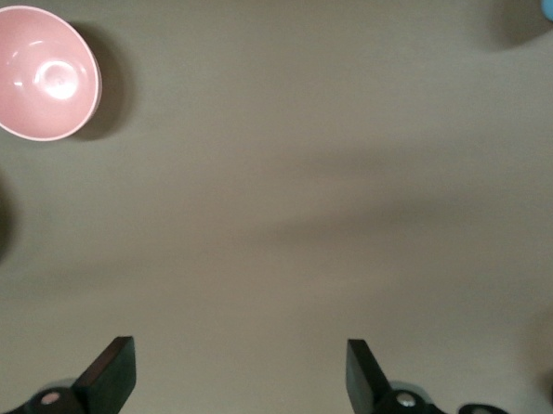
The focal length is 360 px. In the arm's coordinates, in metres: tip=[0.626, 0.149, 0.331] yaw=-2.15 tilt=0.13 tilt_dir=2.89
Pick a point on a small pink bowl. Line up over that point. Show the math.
Small pink bowl: at (33, 69)
Going straight down, the gripper lands at: (246, 202)
Gap right in the picture ≈ -0.244 m
Gap up in the picture ≈ 0.169 m
Picture right, in the arm's axes = (cos(yaw), sin(yaw)) = (cos(-2.15), sin(-2.15)) = (-0.547, -0.837)
Picture up, in the arm's axes = (-sin(yaw), cos(yaw)) = (0.837, -0.547)
Move = gap right × picture right + gap up × picture up = -0.244 × (-0.547, -0.837) + 0.169 × (0.837, -0.547) = (0.275, 0.112) m
Target = tip + move = (0.626, 0.149) + (0.275, 0.112) = (0.901, 0.261) m
Length of the move = √(0.275² + 0.112²) = 0.297 m
Lined up already (within 0.02 m)? 0.297 ≥ 0.02, so no
